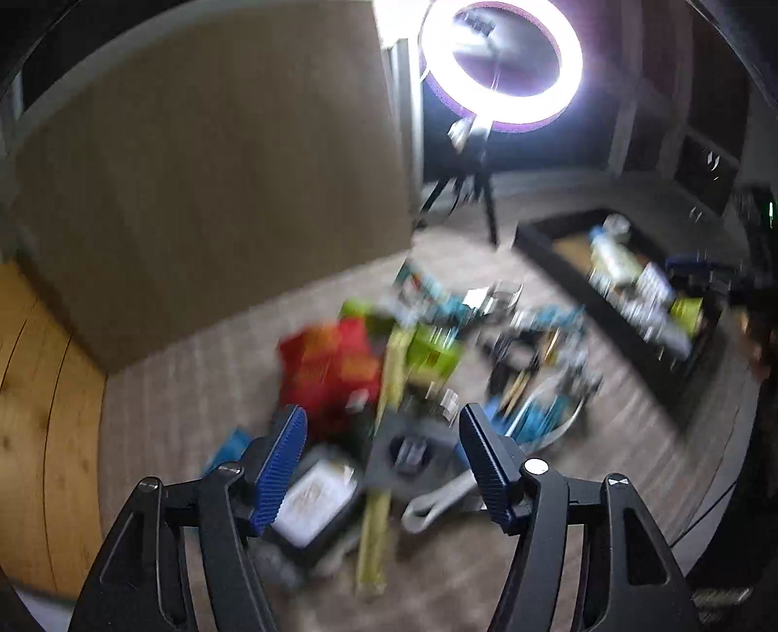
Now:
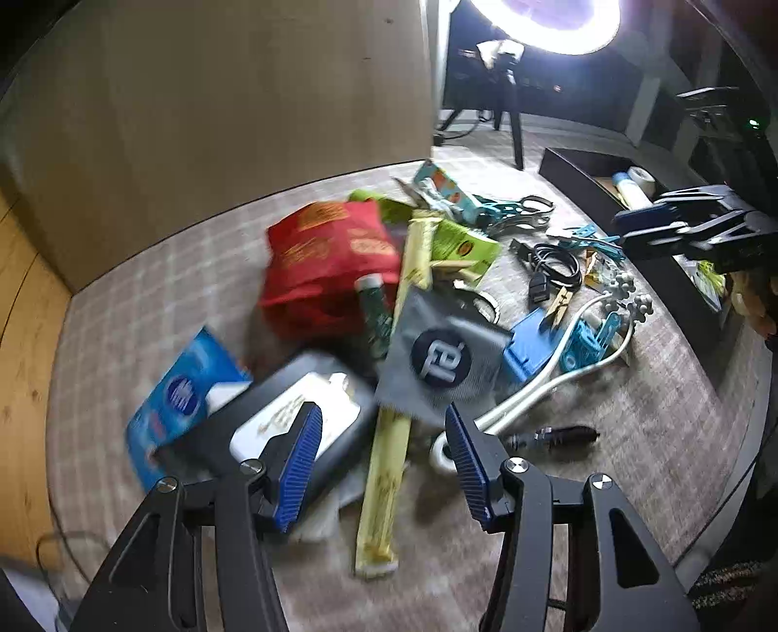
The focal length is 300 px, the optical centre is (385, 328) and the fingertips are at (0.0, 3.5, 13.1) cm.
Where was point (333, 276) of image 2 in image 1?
[330, 395]
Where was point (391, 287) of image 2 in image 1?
[373, 401]
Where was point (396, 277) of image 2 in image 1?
[377, 393]
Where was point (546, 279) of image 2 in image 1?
[505, 370]
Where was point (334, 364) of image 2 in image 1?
[338, 451]
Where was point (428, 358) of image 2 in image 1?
[401, 449]
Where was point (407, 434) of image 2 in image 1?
[388, 504]
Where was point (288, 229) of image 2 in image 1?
[294, 348]
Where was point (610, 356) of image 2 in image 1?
[559, 429]
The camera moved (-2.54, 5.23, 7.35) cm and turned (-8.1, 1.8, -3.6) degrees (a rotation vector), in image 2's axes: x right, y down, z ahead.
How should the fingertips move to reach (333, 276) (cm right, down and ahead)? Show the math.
Match in image 1: (330, 395)
Lens distortion: small
Corrected for the turn = (330, 395) rotated by (8.1, -1.8, 3.6) degrees = (319, 348)
Shift in y = 348 - 276 = 72 px
Pixels from centre = 348 - 328 = 20 px
Depth = (focal length · move down - pixels from centre · move ahead) / shift = (300 · 5.23 - 20 · 7.35) / 72 = (1569 - 147) / 72 = 1422 / 72 = 19.8 cm
Right of the camera = (x - centre x) · depth / focal length = (333 - 385) · 19.8 / 300 = -3.4 cm
Down from the camera = (y - centre y) · depth / focal length = (276 - 328) · 19.8 / 300 = -3.4 cm
Offset = (right, down, depth) - fingertips = (-3.4, -3.4, 19.8) - (0.0, 3.5, 13.1) = (-3.4, -6.9, 6.7) cm
Between the fingers? no
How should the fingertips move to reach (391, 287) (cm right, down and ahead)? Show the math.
Match in image 1: (373, 401)
Lens distortion: small
Corrected for the turn = (373, 401) rotated by (8.1, -1.8, 3.6) degrees = (361, 356)
Shift in y = 356 - 287 = 69 px
Pixels from centre = 356 - 328 = 28 px
Depth = (focal length · move down - pixels from centre · move ahead) / shift = (300 · 5.23 - 28 · 7.35) / 69 = (1569 - 205.8) / 69 = 1363.2 / 69 = 19.8 cm
Right of the camera = (x - centre x) · depth / focal length = (391 - 385) · 19.8 / 300 = 0.4 cm
Down from the camera = (y - centre y) · depth / focal length = (287 - 328) · 19.8 / 300 = -2.7 cm
Offset = (right, down, depth) - fingertips = (0.4, -2.7, 19.8) - (0.0, 3.5, 13.1) = (0.4, -6.2, 6.7) cm
Between the fingers? no
